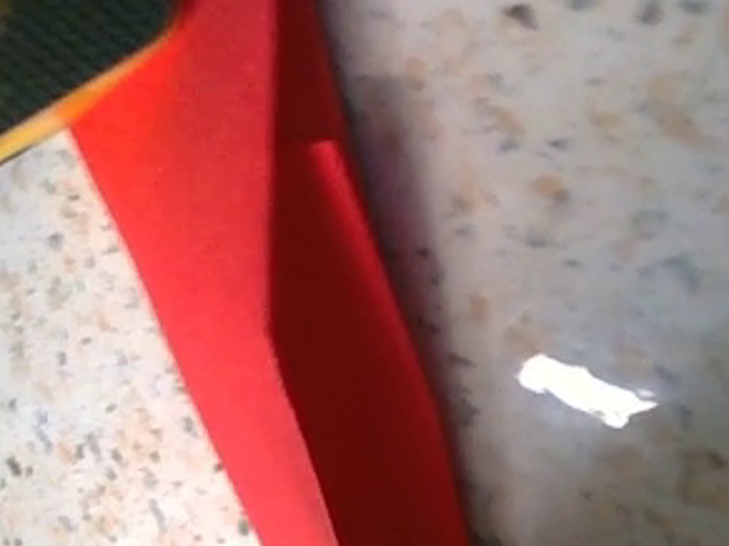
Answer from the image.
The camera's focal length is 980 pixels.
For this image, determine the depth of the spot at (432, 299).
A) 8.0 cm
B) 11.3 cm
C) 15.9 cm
A)
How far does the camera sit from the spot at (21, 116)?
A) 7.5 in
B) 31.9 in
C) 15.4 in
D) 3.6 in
D)
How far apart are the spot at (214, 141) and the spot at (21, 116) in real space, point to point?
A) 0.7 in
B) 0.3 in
A)
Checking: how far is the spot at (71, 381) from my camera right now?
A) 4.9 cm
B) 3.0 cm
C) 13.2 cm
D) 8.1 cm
C)
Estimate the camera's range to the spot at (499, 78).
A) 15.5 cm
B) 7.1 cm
B)
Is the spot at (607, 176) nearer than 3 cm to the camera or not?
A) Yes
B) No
B)
